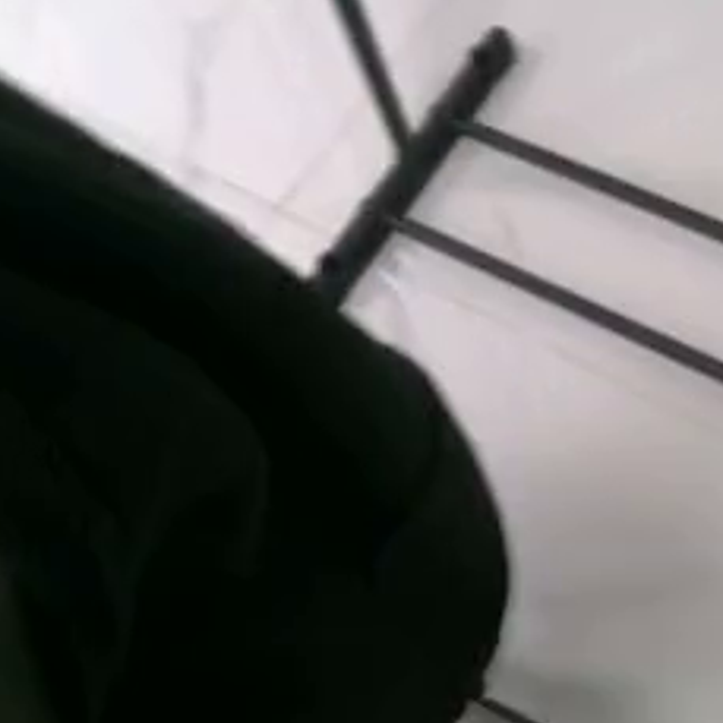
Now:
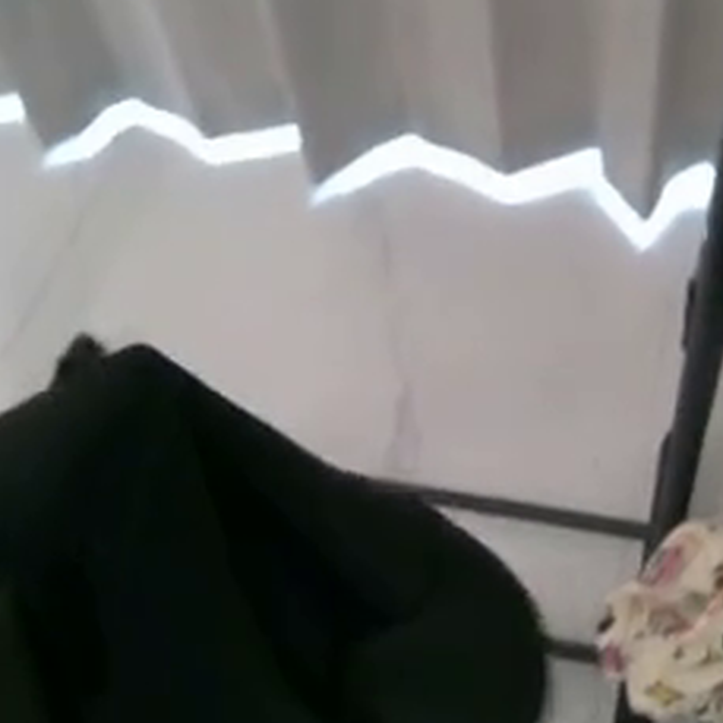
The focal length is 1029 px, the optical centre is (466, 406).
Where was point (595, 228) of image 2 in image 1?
out of view
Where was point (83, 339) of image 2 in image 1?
[498, 33]
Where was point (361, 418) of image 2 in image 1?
out of view
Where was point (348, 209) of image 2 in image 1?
out of view
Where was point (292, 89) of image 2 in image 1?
out of view
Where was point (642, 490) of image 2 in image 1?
out of view
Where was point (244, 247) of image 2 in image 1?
out of view
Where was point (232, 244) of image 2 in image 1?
out of view
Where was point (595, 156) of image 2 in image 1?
out of view
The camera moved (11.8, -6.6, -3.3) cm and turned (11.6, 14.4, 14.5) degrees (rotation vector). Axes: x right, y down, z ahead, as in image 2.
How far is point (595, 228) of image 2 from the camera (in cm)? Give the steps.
In image 1: out of view, so can't triangulate
Estimated depth ≈ 127.6 cm
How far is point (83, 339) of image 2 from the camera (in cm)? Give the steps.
In image 1: (498, 33)
Lens distortion: small
Corrected for the turn = (498, 33) rotated by (-11.6, -14.4, -14.5) degrees = (174, 282)
Disparity in x = 174 - 83 = 91 px
Pixels from centre = 174 - 466 = -292 px
Depth = (focal length · move right - pixels from centre · move ahead) / disparity = (1029 · 11.8 - (-292) · (-3.3)) / 91 = (12142.2 - 963.6) / 91 = 11178.6 / 91 = 122.8 cm
